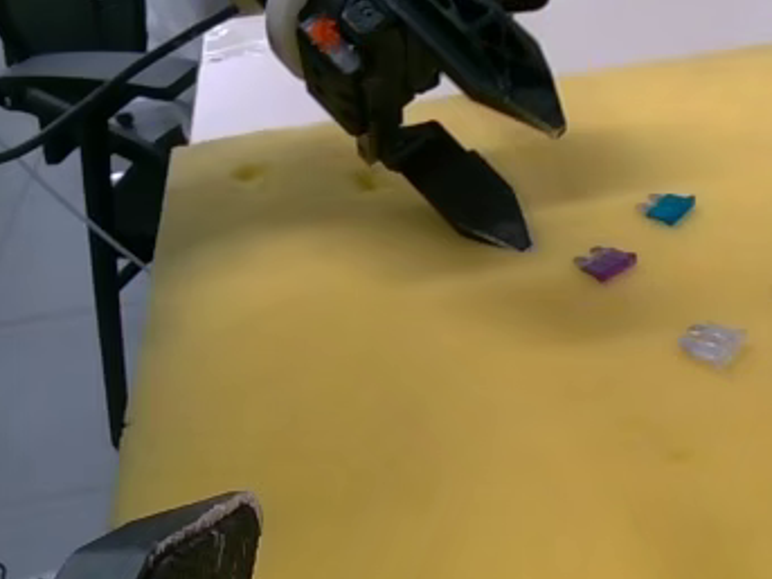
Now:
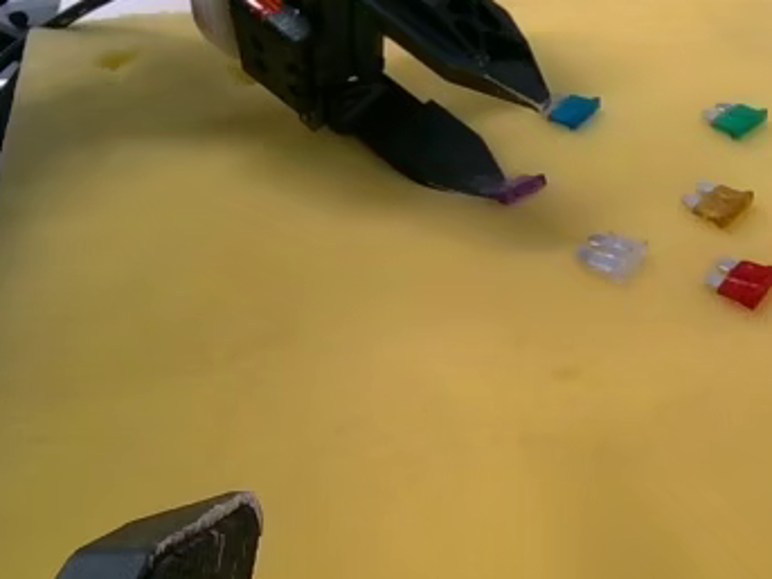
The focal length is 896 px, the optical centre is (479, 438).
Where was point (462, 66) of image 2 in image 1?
moved
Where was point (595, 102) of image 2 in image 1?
[690, 200]
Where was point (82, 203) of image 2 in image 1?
[227, 300]
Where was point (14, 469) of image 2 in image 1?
hidden
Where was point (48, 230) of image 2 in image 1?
[198, 325]
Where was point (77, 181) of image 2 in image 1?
[222, 280]
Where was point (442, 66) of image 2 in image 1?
moved
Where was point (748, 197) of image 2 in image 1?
out of view
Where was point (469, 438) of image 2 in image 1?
[589, 514]
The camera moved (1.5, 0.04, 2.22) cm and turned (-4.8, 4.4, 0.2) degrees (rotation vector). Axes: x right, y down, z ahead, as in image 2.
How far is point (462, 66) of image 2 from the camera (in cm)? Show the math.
Same point in image 1: it moved, so can't triangulate
Estimated depth ~ 27.5 cm
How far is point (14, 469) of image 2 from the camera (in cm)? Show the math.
Same point in image 1: hidden, so can't triangulate
Estimated depth ~ 23.5 cm
